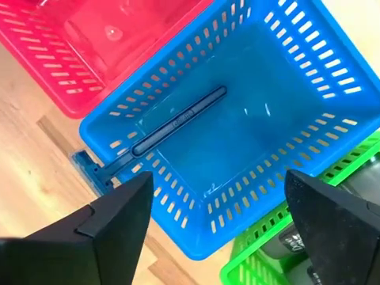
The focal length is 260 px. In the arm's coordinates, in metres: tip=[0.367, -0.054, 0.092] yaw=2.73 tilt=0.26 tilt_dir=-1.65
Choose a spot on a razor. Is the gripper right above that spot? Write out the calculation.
Razor: at (178, 123)
Where the gripper would land: (225, 152)
Gap right in the image ≈ -0.031 m
Gap up in the image ≈ 0.024 m
Image right, in the arm's axes = (cos(yaw), sin(yaw)) = (cos(2.73), sin(2.73)) = (-0.916, 0.400)
Image up, in the arm's axes = (-sin(yaw), cos(yaw)) = (-0.400, -0.916)
Move = gap right * image right + gap up * image up = -0.031 * (-0.916, 0.400) + 0.024 * (-0.400, -0.916) = (0.019, -0.034) m
Target = tip + move = (0.367, -0.054) + (0.019, -0.034) = (0.386, -0.088) m
Length of the move = sqrt(0.019^2 + (-0.034)^2) = 0.039 m
Lined up (within 0.02 m)? 0.039 >= 0.02, so no
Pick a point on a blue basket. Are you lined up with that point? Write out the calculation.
Blue basket: at (320, 95)
Where the gripper would land: (225, 152)
Gap right in the image ≈ 0.071 m
Gap up in the image ≈ 0.045 m
Image right, in the arm's axes = (cos(yaw), sin(yaw)) = (cos(2.73), sin(2.73)) = (-0.916, 0.400)
Image up, in the arm's axes = (-sin(yaw), cos(yaw)) = (-0.400, -0.916)
Move = gap right * image right + gap up * image up = 0.071 * (-0.916, 0.400) + 0.045 * (-0.400, -0.916) = (-0.083, -0.013) m
Target = tip + move = (0.367, -0.054) + (-0.083, -0.013) = (0.284, -0.067) m
Length of the move = sqrt((-0.083)^2 + (-0.013)^2) = 0.084 m
Lined up (within 0.02 m)? 0.084 >= 0.02, so no
